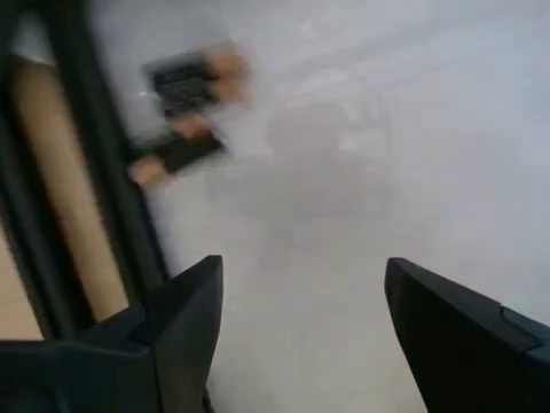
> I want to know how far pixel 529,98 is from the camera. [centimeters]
Looks like 18.3 cm.
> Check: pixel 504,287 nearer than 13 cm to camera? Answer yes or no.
no
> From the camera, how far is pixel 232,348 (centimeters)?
About 21.3 cm.
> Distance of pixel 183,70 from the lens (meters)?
The depth is 0.179 m.
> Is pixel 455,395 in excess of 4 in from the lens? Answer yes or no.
no
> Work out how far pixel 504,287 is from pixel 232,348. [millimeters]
About 153 mm, straight-line.
